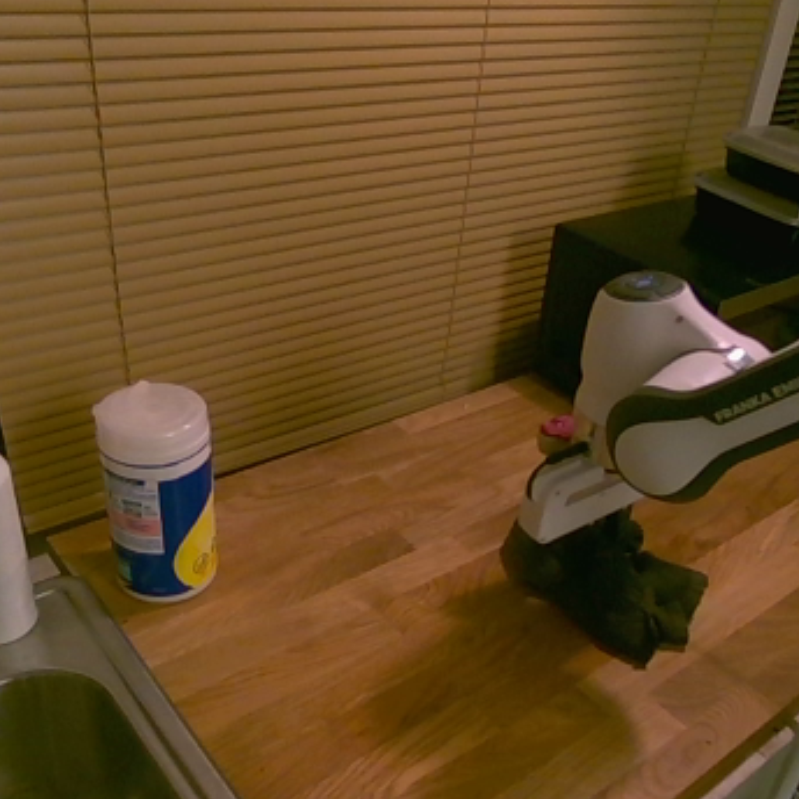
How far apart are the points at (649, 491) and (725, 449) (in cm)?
7.3
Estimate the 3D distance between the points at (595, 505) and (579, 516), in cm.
2.0
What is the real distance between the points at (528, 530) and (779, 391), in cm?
31.4
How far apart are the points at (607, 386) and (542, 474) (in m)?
0.10
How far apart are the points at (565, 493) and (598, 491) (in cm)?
4.7
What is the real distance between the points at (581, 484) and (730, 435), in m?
0.22
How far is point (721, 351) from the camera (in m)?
0.76
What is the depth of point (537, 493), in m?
0.87
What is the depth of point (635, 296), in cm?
77.0
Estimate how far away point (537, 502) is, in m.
0.87
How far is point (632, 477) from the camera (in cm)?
72.9
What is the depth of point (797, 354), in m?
0.63
